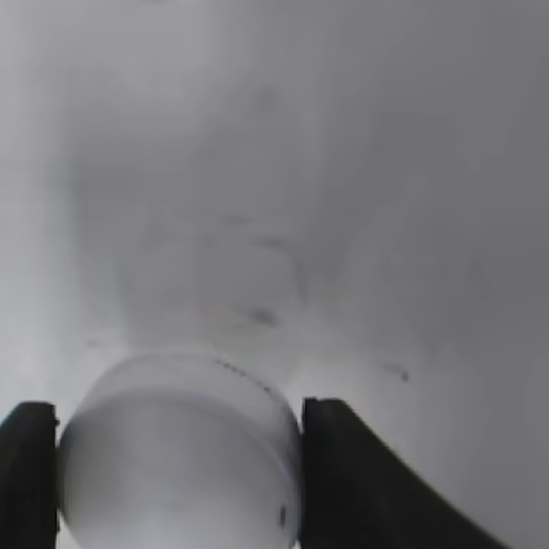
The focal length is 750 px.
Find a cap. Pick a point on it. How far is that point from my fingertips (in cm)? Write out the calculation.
Where the fingertips would meet: pixel (181, 458), depth ~ 12.1 cm
Cap: pixel (177, 493), depth ~ 10.8 cm
Ahead = object depth - fingertip depth = 10.8 - 12.1 = -1.3 cm
Right of the fingertips ~ -0.1 cm
Down from the fingertips ~ 0.2 cm
Straight-line distance = sqrt(ahead**2 + right**2 + down**2) = sqrt((-1.3)**2 + (-0.1)**2 + 0.2**2) = 1.3 cm
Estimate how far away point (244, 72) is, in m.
0.13
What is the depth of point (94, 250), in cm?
14.4
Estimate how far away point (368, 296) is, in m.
0.14
